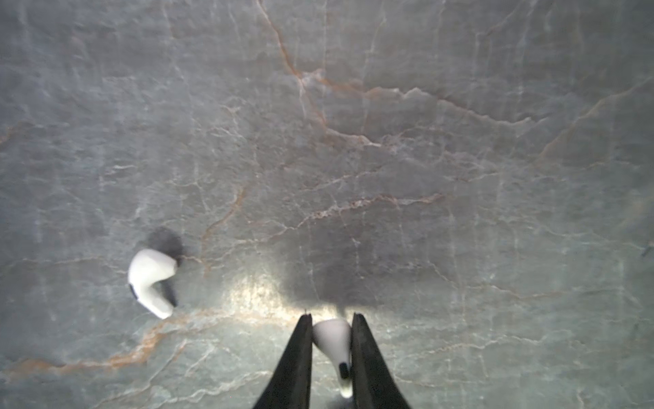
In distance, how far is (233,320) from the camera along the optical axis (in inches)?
4.41

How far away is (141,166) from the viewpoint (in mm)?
101

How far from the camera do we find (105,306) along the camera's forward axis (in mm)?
111

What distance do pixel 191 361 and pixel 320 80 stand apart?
14.1cm

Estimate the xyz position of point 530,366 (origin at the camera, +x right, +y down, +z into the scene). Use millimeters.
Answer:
(101, 80, 115)

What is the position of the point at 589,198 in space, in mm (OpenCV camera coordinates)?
(115, 1, 102)

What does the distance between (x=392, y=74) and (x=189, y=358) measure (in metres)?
0.158

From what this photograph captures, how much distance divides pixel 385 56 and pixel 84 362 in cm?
19.9

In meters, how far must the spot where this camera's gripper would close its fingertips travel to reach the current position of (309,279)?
0.021

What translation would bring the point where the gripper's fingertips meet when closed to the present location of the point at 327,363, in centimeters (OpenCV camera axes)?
(-0.1, 2.8, 2.1)

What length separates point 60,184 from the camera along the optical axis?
0.102 meters

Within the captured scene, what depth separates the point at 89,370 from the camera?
0.383 feet

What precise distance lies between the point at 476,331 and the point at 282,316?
0.311 feet

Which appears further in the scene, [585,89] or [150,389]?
[150,389]

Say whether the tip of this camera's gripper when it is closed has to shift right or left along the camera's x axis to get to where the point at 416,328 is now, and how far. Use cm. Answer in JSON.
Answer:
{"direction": "right", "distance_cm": 4.3}

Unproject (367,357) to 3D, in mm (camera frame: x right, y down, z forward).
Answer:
(11, 45, 69)

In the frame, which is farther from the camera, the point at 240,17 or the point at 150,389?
the point at 150,389

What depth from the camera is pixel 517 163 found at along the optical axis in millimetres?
100

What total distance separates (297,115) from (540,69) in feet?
0.332

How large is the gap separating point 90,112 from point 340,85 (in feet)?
0.350

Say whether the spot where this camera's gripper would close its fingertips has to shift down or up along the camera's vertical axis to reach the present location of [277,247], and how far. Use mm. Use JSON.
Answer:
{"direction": "up", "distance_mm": 28}

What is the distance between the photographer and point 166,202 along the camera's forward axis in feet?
0.338

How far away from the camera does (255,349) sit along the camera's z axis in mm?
114

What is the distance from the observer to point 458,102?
0.096 meters
